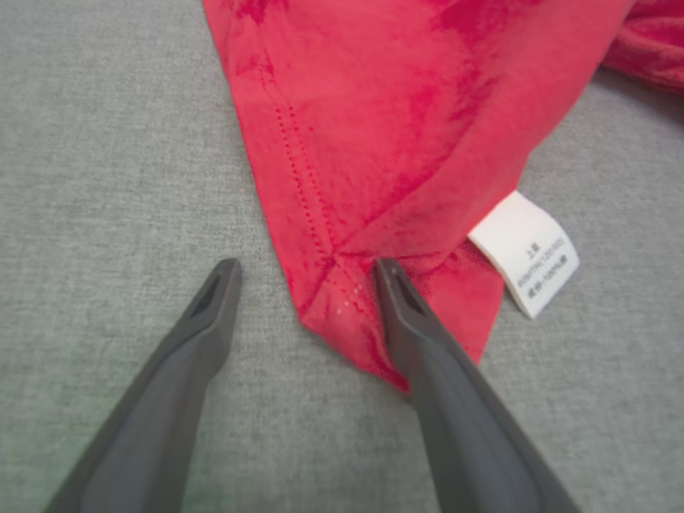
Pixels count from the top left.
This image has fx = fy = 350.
The camera's distance to the surface at (556, 189) is greater than its distance to the surface at (308, 210) by 22 mm.
The camera's distance to the surface at (632, 105) is greater than its distance to the surface at (467, 406) by 95 mm.
The camera's distance to the surface at (196, 93) is greater than its distance to the surface at (501, 381) by 24 mm.
Relative to the camera, the surface at (677, 432) sits at a depth of 104 mm.
The Euclidean distance from the surface at (308, 210) to the surface at (196, 93) measures 66 mm.
The surface at (556, 189) and the surface at (632, 105) are 77 mm apart.
